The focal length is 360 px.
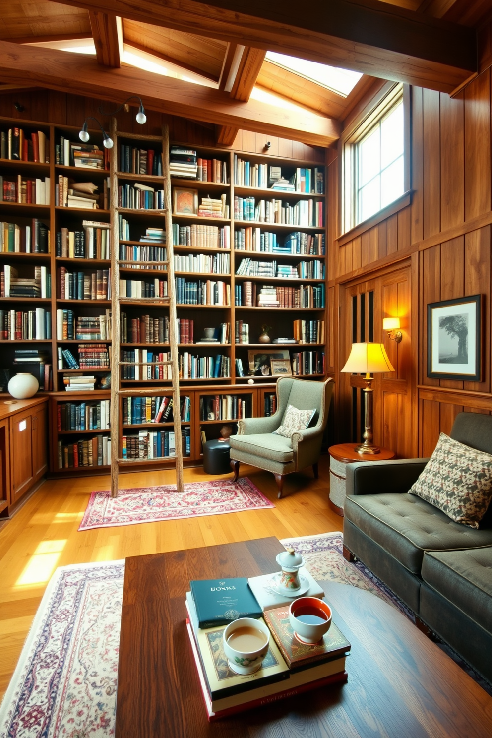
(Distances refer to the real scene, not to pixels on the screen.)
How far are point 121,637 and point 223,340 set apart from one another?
9.90 ft

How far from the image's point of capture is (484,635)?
3.80 ft

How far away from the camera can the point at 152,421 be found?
11.6ft

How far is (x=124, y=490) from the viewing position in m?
3.13

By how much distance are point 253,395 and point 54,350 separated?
78.0 inches

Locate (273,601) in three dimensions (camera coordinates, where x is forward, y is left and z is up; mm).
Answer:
(1093, -83, -700)

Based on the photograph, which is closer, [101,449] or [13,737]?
[13,737]

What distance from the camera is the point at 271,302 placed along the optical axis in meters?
3.95

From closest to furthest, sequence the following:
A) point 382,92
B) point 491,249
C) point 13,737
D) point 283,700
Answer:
point 283,700 → point 13,737 → point 491,249 → point 382,92

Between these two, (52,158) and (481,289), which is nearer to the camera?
(481,289)

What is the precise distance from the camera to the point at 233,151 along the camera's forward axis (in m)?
3.74

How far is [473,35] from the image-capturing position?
85.1 inches

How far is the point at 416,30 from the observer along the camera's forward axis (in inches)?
82.0

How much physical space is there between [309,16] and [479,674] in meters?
3.00

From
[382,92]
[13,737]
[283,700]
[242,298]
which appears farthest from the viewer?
[242,298]

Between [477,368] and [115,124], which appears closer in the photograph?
[477,368]

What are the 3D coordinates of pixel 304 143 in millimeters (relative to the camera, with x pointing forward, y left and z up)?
(3719, -596, 2310)

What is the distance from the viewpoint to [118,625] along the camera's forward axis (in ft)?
5.12

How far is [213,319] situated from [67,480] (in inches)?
85.2

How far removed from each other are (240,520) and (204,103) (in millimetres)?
3302

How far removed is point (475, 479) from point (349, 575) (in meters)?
0.81

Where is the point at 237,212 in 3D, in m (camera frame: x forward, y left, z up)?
(3.86, 0.09, 1.67)

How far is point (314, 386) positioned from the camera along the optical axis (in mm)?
3402
